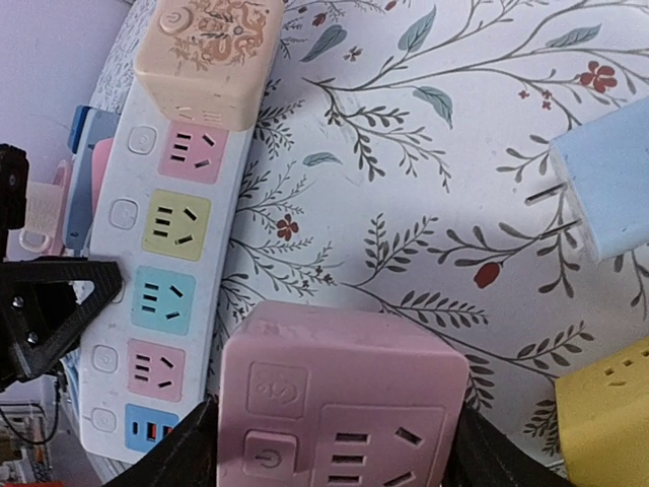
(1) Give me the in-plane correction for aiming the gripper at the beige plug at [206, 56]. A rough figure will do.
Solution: 5 centimetres to the left, 10 centimetres up
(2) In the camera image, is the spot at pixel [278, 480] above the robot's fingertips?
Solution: no
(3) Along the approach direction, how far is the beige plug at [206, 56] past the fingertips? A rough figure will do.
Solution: 8 centimetres
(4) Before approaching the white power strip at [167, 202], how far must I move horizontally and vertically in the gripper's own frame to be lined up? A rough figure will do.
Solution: 9 centimetres to the left, 3 centimetres up
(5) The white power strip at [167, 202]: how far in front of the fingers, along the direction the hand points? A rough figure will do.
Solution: 10 centimetres
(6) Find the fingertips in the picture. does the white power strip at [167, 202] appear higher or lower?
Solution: higher
